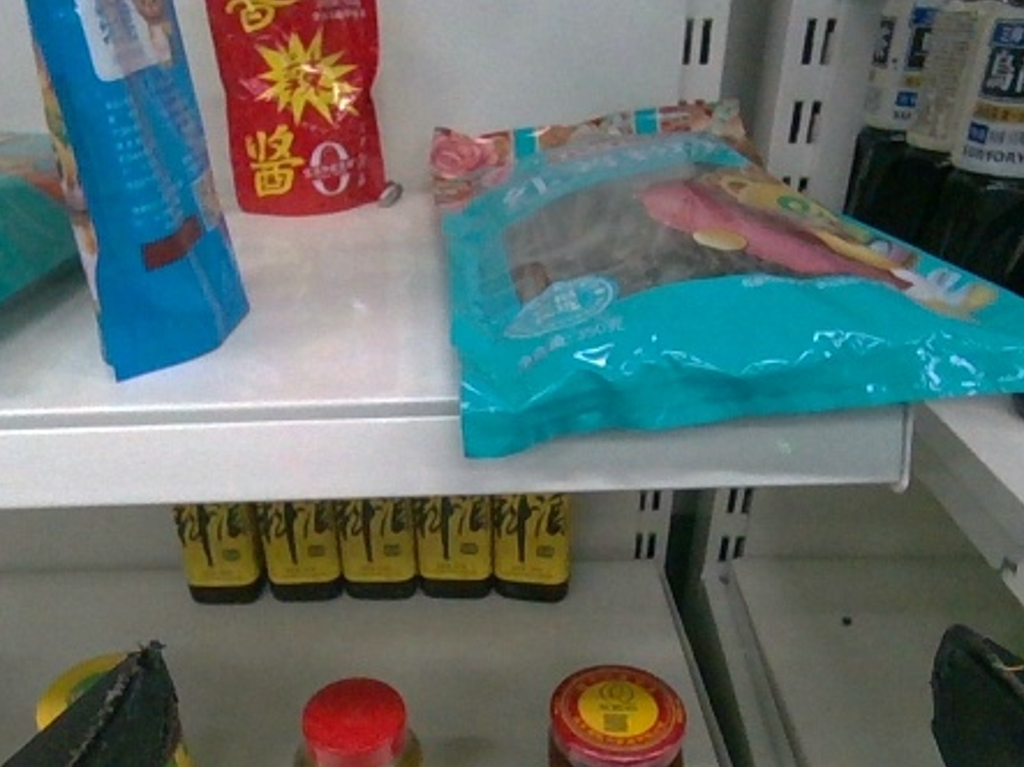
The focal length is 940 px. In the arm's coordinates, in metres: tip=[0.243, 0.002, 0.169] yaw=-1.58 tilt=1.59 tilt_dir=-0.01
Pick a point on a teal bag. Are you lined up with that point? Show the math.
Teal bag: at (720, 296)
Going straight down, the gripper lands: below the image
Offset right in the image ≈ 0.082 m
Offset up in the image ≈ 0.230 m
Image right, in the arm's axes = (cos(yaw), sin(yaw)) = (cos(-1.58), sin(-1.58)) = (-0.009, -1.000)
Image up, in the arm's axes = (-sin(yaw), cos(yaw)) = (1.000, -0.009)
Move = offset right × image right + offset up × image up = 0.082 × (-0.009, -1.000) + 0.230 × (1.000, -0.009) = (0.229, -0.084) m
New position = tip + move = (0.243, 0.002) + (0.229, -0.084) = (0.472, -0.082) m
Length of the move = √(0.229² + (-0.084)²) = 0.244 m
Lined up (within 0.02 m)? 0.244 ≥ 0.02, so no
